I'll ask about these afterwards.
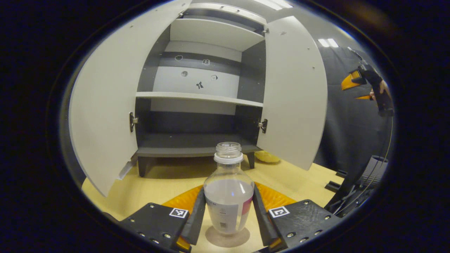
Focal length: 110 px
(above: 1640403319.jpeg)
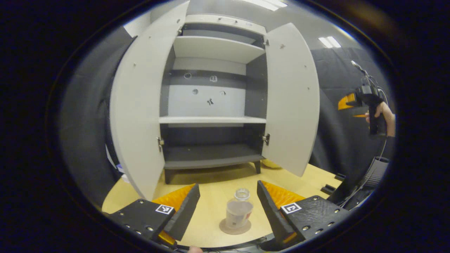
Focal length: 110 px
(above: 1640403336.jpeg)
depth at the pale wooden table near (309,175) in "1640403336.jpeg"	18.2 inches.
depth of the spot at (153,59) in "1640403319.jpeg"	13.2 inches.
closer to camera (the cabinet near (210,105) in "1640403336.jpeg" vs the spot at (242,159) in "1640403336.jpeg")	The spot at (242,159) in "1640403336.jpeg".
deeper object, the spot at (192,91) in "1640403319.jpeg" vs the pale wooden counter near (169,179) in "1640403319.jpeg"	The spot at (192,91) in "1640403319.jpeg".
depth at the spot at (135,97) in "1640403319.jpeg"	9.5 inches.
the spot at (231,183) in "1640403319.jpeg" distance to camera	4.2 inches.
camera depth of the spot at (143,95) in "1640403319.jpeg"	10.4 inches.
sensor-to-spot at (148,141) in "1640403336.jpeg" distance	10.1 inches.
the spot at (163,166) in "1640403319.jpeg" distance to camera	15.8 inches.
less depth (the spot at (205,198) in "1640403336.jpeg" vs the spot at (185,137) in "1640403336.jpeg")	The spot at (205,198) in "1640403336.jpeg".
